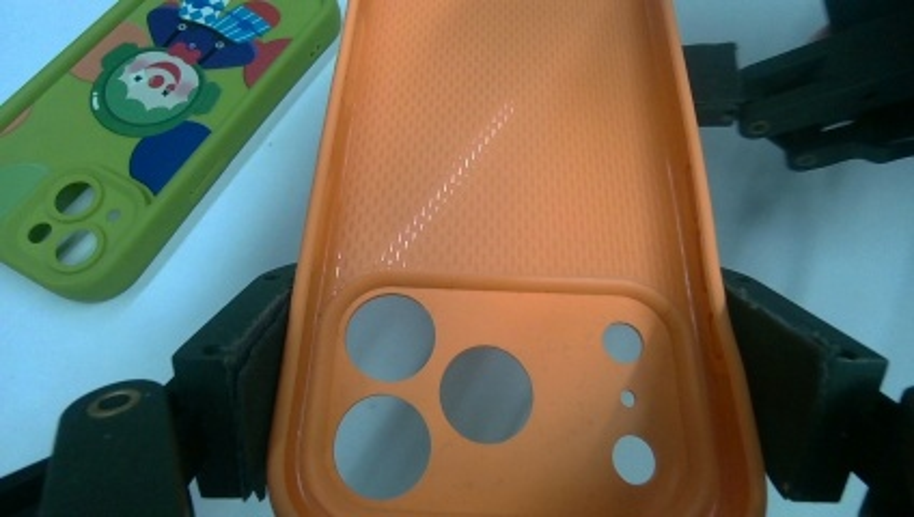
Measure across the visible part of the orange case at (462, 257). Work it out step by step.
True size ≈ 6.8 cm
Edges: (301, 258), (715, 256)
Size in pixels = sqrt((715 - 301)^2 + (258 - 256)^2) = 414 px
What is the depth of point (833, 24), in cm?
12.0
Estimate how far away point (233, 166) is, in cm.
17.3
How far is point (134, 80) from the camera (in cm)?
17.2
